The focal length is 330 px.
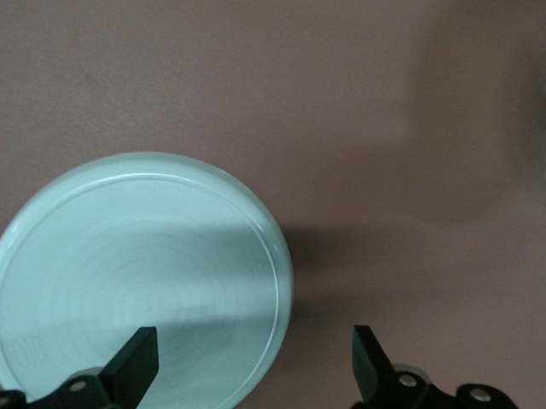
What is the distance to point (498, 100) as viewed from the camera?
25.4cm

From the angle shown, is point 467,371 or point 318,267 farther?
point 467,371

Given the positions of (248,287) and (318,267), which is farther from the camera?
(318,267)

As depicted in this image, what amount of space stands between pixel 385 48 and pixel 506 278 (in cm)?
21.2

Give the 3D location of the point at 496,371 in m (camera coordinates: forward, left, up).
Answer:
(0.287, -0.193, -0.143)

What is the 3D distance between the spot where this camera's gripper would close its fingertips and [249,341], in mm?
59

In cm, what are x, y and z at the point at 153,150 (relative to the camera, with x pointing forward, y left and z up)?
(20.5, 7.6, 3.6)

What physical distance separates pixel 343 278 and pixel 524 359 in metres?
0.194

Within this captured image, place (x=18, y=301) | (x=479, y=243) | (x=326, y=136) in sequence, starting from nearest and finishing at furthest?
(x=18, y=301), (x=326, y=136), (x=479, y=243)

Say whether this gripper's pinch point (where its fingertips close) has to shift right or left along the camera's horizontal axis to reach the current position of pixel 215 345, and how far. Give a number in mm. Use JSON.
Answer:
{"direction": "left", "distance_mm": 28}

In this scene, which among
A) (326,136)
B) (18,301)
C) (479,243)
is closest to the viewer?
(18,301)

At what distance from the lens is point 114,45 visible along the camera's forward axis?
0.193 m

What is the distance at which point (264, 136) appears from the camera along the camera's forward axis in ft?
0.735

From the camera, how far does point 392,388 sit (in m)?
0.100

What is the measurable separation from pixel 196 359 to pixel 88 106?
0.168 meters

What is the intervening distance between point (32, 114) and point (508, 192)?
340 millimetres

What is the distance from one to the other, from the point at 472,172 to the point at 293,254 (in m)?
0.154

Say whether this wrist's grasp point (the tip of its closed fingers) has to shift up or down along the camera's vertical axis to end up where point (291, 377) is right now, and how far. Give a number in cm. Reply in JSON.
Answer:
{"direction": "down", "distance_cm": 6.5}

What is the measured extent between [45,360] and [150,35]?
0.200 meters

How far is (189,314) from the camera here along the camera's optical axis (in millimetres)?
207

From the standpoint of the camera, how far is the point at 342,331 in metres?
0.255

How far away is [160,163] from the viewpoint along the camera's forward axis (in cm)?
19.3

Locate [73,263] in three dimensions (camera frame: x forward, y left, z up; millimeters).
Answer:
(187, 115, -32)

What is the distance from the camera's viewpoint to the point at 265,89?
220mm

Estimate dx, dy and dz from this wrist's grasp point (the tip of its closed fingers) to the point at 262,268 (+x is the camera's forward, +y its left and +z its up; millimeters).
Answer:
(50, -2, 23)

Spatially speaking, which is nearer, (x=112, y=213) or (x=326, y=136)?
(x=112, y=213)

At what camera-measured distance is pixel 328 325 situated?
0.252 m
